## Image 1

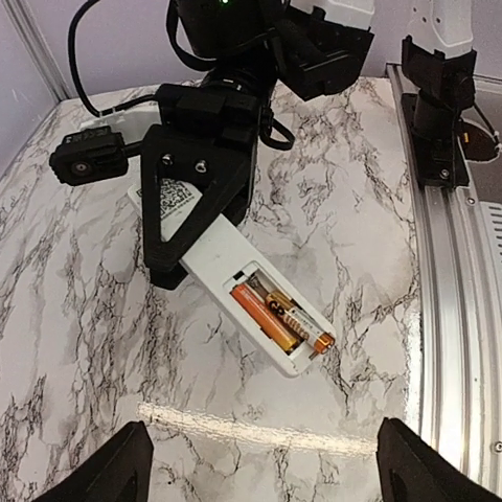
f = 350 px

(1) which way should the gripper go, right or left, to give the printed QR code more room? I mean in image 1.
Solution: right
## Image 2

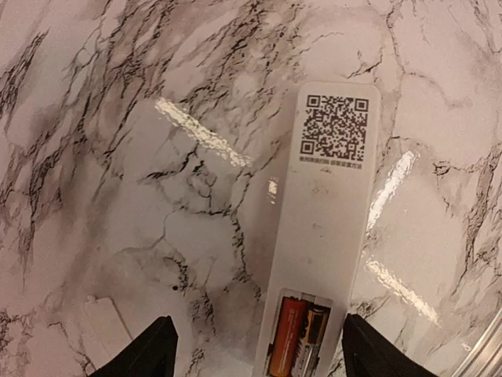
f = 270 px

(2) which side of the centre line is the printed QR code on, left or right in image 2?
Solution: right
